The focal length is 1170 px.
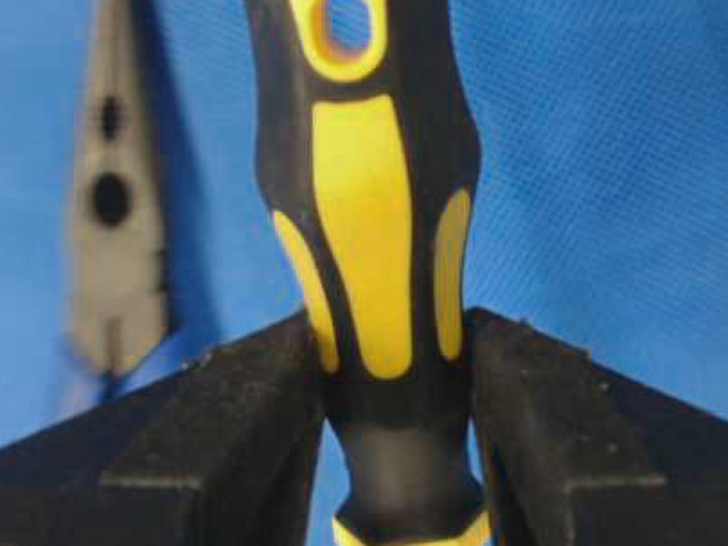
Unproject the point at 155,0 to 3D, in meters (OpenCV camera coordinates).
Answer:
(-0.035, -0.045, 0.196)

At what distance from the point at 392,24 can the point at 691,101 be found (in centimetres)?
9.1

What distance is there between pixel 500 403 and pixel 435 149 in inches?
1.23

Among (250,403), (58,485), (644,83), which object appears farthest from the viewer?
(644,83)

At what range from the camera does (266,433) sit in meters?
0.116

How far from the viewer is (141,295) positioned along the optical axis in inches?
7.78

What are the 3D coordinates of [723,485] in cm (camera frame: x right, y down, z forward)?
(2.8, 1.6, 8.9)

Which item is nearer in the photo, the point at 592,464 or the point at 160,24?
the point at 592,464

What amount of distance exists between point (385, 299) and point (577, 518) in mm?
39

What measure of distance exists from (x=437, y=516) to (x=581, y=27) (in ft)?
0.288

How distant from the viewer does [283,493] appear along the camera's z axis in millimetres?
125

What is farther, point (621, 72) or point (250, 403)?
point (621, 72)

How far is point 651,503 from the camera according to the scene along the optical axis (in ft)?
0.283

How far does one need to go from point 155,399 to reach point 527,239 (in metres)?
0.094

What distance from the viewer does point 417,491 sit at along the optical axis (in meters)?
0.137

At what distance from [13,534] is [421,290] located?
5.4 centimetres

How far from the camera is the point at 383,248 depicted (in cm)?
12.1

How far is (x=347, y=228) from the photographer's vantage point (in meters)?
0.120

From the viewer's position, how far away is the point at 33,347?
0.686 feet

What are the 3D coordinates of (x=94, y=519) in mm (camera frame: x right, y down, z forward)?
(-20, 18, 85)

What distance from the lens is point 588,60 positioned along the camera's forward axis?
0.188 meters

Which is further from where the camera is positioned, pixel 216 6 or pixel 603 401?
pixel 216 6

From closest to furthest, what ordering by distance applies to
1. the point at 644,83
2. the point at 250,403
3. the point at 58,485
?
1. the point at 58,485
2. the point at 250,403
3. the point at 644,83
